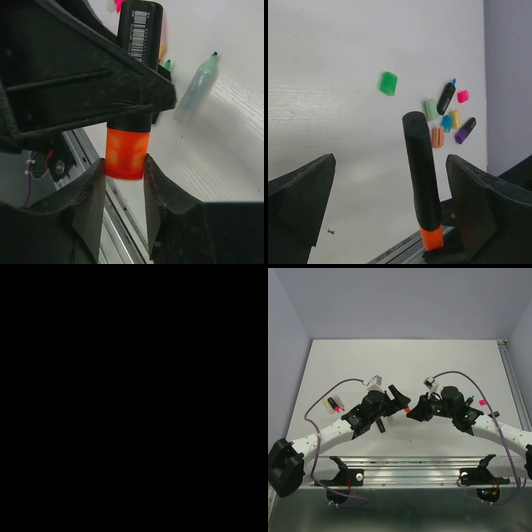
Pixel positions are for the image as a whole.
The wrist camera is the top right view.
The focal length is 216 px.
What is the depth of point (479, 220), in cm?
9.2
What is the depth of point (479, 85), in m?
0.62
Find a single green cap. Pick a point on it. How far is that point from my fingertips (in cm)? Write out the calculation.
Where the fingertips would meet: pixel (390, 158), depth ≈ 14.9 cm
Single green cap: pixel (388, 83), depth ≈ 33.3 cm
Ahead = object depth - fingertip depth = 33.3 - 14.9 = 18.4 cm
Right of the fingertips ≈ -1.1 cm
Down from the fingertips ≈ -9.6 cm
Total distance = sqrt(ahead^2 + right^2 + down^2) = sqrt(18.4^2 + (-1.1)^2 + (-9.6)^2) = 20.8 cm
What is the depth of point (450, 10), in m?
0.49
